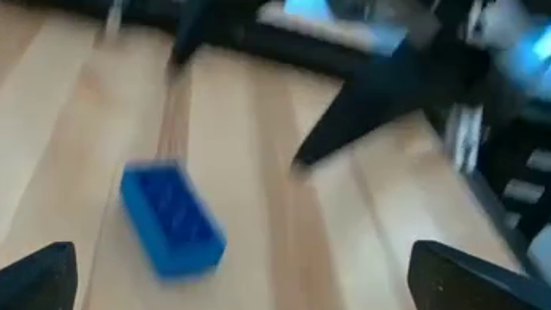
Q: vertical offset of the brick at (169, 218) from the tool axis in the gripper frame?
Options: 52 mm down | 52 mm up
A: 52 mm down
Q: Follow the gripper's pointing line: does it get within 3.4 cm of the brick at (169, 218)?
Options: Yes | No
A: No
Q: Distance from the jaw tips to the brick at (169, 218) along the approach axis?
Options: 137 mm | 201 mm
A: 137 mm
